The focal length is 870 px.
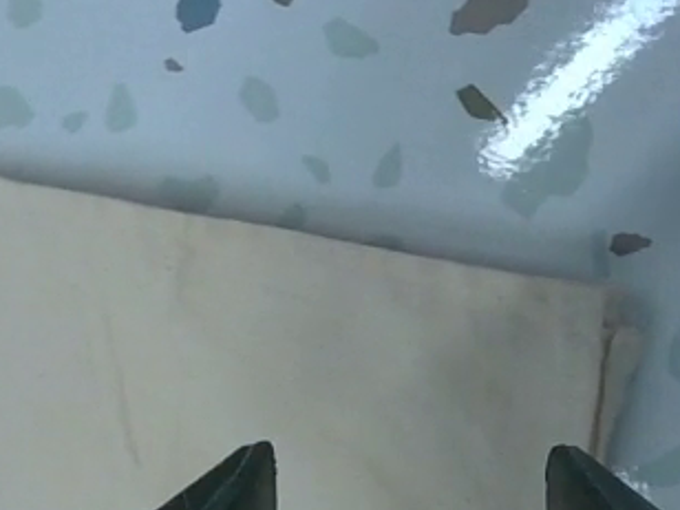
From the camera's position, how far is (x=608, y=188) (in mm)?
186

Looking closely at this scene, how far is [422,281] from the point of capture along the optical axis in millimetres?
209

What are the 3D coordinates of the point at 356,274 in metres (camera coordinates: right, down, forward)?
(0.004, 0.005, 0.216)

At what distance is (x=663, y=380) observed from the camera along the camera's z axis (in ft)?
0.616

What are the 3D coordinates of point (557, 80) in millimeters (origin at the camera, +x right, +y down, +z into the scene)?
(46, -37, 187)

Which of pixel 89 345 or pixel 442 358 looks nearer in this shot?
pixel 442 358

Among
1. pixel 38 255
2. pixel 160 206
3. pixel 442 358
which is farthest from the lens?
pixel 38 255

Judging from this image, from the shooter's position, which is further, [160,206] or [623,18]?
[160,206]

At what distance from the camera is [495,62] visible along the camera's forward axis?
19.2 cm

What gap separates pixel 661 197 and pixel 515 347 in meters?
0.048

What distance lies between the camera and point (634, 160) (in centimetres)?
18.3

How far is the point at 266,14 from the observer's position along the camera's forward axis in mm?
213

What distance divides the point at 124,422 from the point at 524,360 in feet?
0.402

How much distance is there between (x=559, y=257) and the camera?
0.634 feet

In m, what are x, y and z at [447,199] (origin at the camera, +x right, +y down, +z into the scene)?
(0.025, -0.012, 0.202)

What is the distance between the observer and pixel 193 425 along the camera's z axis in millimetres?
246

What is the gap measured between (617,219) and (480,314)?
0.039m

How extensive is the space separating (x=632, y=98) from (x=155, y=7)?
0.386ft

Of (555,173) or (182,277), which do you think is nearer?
(555,173)

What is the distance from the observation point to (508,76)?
0.626 feet

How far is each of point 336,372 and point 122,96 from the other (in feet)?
0.294

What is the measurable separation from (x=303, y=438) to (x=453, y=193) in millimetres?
79

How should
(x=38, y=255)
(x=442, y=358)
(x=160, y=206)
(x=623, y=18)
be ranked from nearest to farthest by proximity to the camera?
(x=623, y=18), (x=442, y=358), (x=160, y=206), (x=38, y=255)
